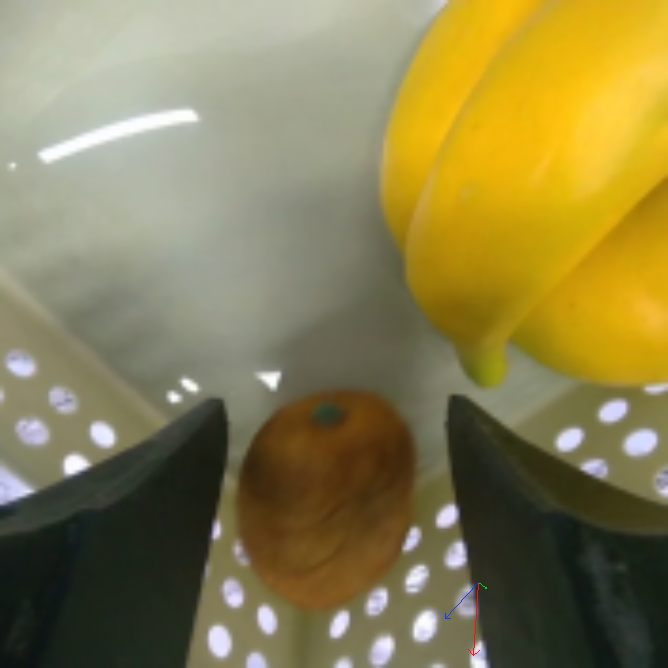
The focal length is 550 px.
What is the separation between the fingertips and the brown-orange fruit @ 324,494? 23 millimeters
